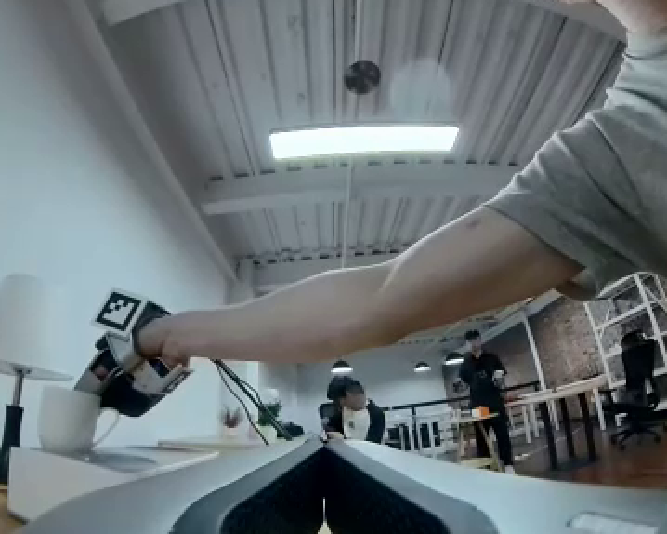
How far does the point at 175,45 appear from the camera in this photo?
4.063 ft

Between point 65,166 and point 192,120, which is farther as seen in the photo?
point 192,120

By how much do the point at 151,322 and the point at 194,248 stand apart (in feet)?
6.396

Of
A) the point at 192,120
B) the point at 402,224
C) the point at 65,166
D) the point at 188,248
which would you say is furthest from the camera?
the point at 402,224

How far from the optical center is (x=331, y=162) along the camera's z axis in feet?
7.016

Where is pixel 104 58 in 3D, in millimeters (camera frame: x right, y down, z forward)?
(-1093, -1072, 963)

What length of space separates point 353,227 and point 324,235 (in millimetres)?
313

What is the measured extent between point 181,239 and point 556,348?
4951 mm

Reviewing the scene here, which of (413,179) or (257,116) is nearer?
(257,116)

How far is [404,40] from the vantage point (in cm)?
145.9

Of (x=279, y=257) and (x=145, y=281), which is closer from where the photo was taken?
(x=145, y=281)

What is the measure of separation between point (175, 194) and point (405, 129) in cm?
154.5

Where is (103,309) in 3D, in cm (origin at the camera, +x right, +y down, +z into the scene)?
(-31.6, 5.4, 31.0)

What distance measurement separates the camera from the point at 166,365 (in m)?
0.325

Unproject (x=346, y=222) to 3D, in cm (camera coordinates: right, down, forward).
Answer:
(11.9, -40.4, 253.0)

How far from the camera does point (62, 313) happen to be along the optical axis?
0.841m

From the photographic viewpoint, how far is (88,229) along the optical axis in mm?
1024

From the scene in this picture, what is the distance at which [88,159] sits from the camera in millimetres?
1014

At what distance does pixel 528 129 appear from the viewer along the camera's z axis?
2.081 m

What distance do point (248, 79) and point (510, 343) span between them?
4.712 metres

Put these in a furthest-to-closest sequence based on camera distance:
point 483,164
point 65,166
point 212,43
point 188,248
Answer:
point 483,164 > point 188,248 > point 212,43 > point 65,166

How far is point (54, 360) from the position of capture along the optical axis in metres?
0.764

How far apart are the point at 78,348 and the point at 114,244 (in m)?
0.560
